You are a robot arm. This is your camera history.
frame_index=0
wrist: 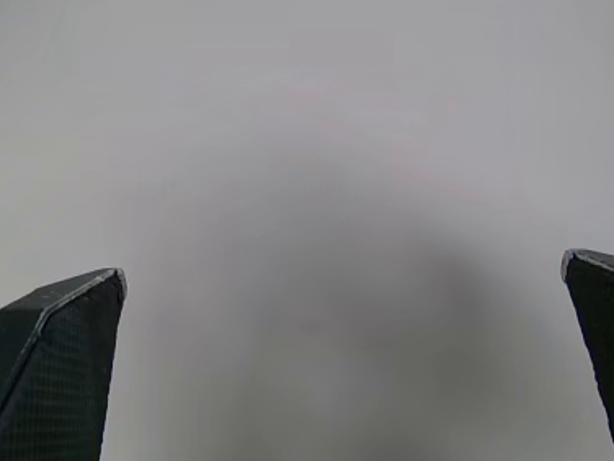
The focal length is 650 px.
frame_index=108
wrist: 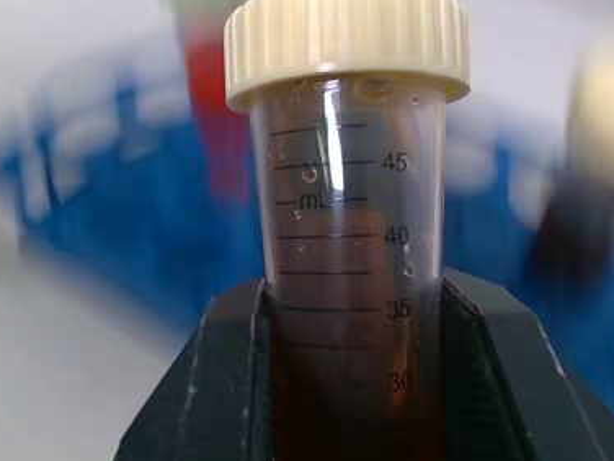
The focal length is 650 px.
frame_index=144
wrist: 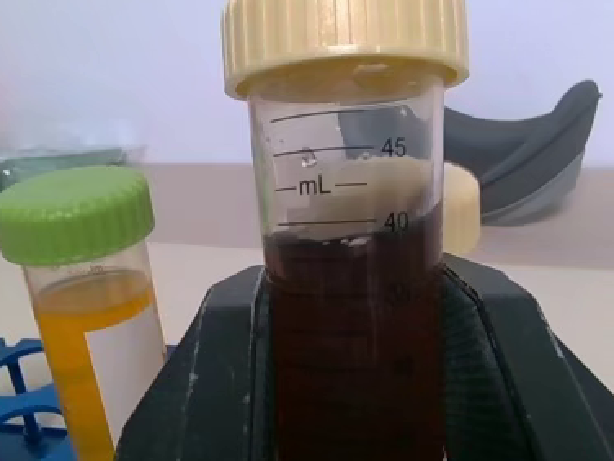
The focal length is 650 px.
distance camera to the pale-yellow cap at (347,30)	7.2 cm.
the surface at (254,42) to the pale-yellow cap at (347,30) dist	1.2 cm.
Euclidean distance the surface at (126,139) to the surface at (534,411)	61.9 cm.
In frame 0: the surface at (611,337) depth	8.9 cm.
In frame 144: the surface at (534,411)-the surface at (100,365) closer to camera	The surface at (534,411).
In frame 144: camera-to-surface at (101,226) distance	13.6 cm.
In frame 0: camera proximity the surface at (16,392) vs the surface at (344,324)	The surface at (16,392).
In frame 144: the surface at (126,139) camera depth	63.6 cm.
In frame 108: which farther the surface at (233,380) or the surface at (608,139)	The surface at (608,139).
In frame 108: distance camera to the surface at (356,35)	7.7 cm.
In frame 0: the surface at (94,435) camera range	8.4 cm.
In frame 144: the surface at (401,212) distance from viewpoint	7.9 cm.
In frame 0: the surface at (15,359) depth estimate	6.6 cm.
